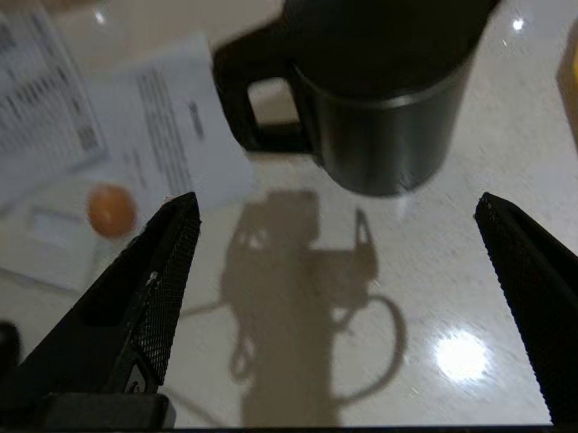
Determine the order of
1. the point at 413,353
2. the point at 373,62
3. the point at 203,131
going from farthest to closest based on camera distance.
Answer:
the point at 203,131 > the point at 413,353 > the point at 373,62

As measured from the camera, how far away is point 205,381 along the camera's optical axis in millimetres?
395

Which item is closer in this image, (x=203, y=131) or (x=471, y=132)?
(x=471, y=132)

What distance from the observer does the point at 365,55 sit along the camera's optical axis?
20.0 cm

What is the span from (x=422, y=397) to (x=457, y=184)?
20.2 cm

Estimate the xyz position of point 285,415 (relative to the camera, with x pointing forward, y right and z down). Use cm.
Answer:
(37.0, -0.3, 18.9)

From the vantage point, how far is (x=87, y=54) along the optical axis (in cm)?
51.2

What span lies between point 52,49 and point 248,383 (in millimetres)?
487

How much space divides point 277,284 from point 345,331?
8.1cm

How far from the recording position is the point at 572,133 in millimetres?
357

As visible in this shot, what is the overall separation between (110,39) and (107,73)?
4.8 cm

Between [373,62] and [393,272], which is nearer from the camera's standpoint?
[373,62]

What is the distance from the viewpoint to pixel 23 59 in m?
0.524

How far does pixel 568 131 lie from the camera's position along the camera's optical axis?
0.358 m

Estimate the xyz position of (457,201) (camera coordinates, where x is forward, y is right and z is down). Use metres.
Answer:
(0.371, 0.163, -0.015)

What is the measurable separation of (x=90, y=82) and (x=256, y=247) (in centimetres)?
30.9

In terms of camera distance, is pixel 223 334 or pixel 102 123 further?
pixel 102 123

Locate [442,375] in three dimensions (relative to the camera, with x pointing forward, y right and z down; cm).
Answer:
(34.5, 13.8, 14.3)

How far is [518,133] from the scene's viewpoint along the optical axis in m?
0.368

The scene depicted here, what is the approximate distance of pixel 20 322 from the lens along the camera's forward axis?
1.507ft

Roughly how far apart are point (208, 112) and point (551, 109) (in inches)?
14.02

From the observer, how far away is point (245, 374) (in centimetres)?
38.6

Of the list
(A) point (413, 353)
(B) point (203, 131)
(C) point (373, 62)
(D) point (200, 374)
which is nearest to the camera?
(C) point (373, 62)
